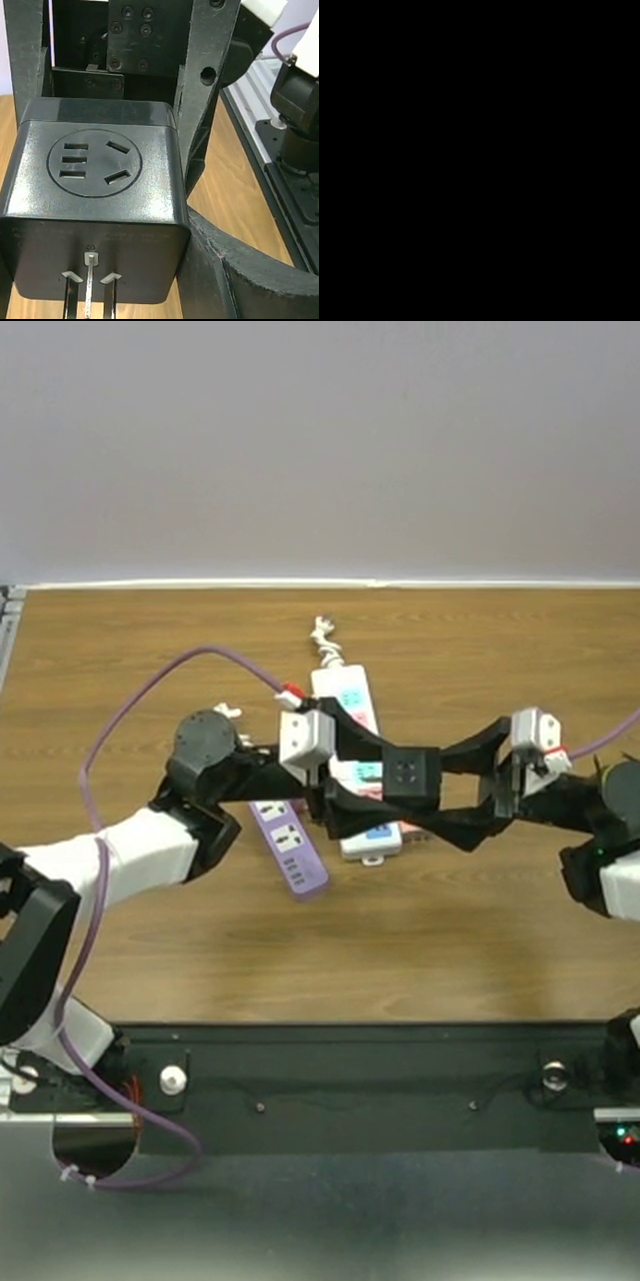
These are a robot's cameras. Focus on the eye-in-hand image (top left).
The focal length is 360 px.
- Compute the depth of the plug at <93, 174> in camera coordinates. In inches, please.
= 4.6
